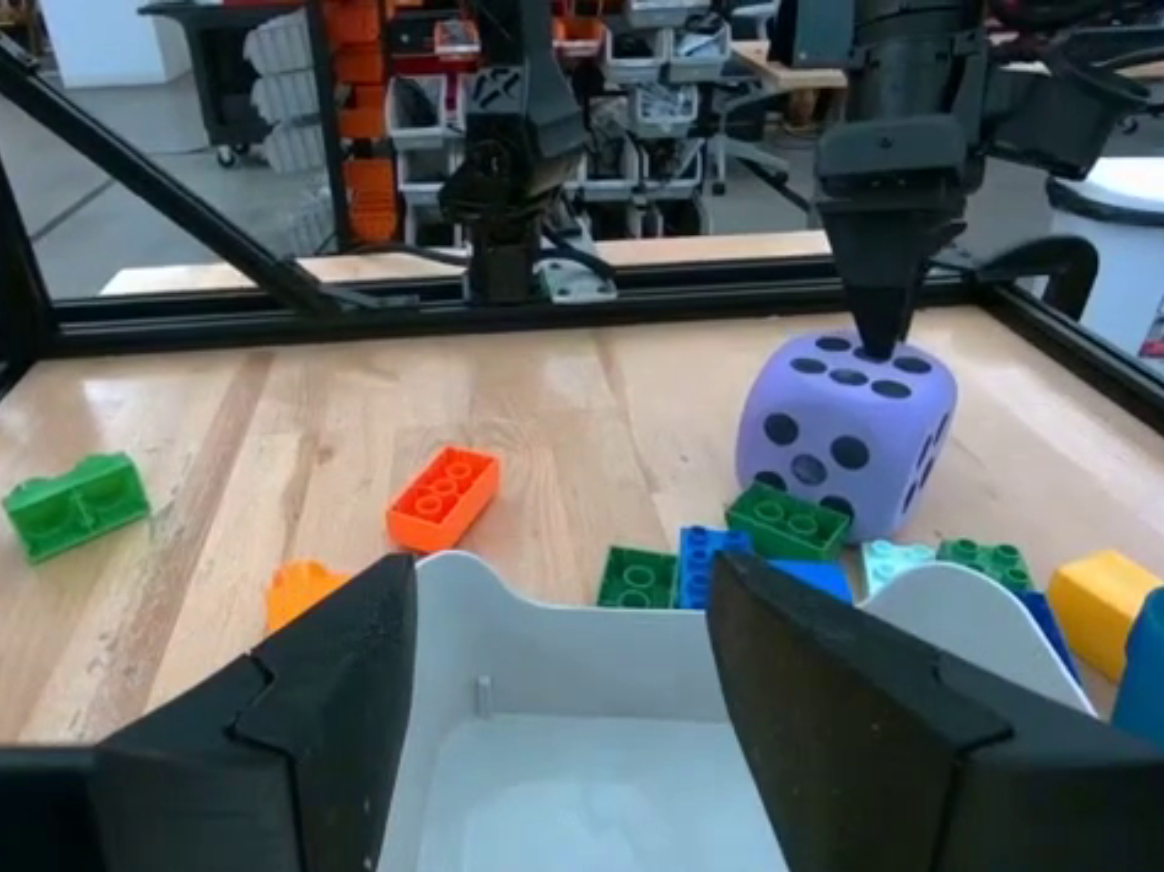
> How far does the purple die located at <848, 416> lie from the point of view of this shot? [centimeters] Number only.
35.3
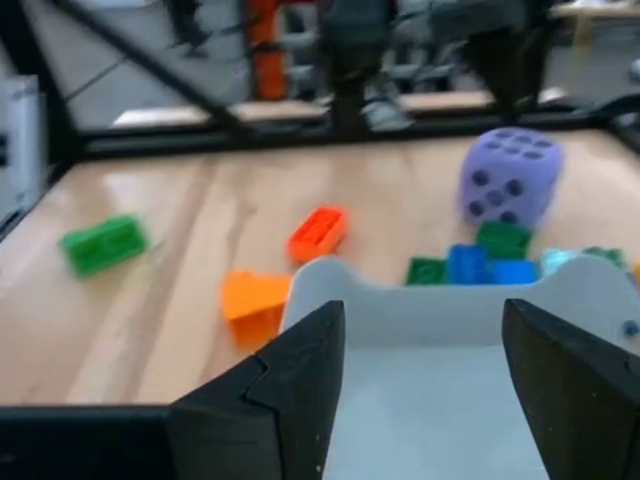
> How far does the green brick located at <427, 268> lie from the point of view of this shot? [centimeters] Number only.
34.6
